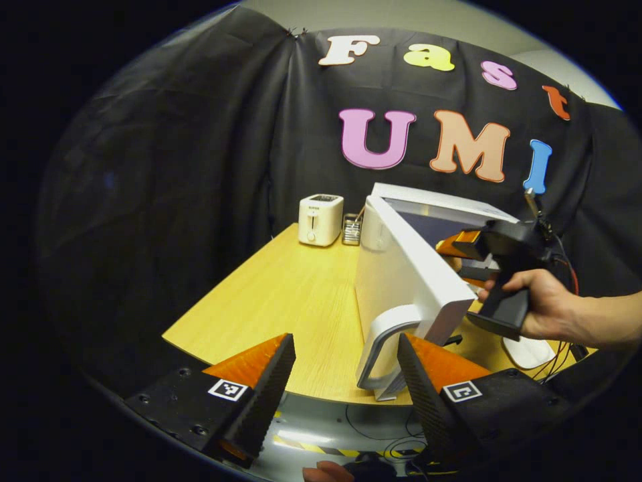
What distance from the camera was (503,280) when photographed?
0.556ft

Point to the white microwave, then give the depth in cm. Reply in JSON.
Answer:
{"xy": [440, 206], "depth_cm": 37.2}

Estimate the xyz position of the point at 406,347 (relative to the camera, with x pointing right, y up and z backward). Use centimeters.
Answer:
(5.2, -7.8, -11.3)

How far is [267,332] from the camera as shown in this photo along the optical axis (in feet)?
1.103

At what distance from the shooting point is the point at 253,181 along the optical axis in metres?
0.806

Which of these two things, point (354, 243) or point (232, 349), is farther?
point (354, 243)

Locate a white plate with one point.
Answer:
(526, 352)

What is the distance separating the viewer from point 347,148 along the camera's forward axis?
0.796 meters

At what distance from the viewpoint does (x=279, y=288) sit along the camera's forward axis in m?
0.469

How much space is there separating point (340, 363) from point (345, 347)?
0.037 metres

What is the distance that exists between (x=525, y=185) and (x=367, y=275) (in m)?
0.882

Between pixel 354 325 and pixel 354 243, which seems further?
pixel 354 243

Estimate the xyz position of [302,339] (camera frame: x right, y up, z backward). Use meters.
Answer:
(-0.036, -0.187, -0.328)

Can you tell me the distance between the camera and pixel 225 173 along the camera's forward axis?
2.157ft

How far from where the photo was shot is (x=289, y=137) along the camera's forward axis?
0.809 metres

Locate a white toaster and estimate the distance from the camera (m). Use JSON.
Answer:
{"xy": [320, 219], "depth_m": 0.657}

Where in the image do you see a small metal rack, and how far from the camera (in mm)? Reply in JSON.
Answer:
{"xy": [352, 229], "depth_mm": 721}

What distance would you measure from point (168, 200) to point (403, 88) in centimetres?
94.4

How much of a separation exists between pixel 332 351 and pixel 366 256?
7.49 inches

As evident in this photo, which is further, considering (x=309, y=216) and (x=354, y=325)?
(x=309, y=216)

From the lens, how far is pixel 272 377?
88 mm
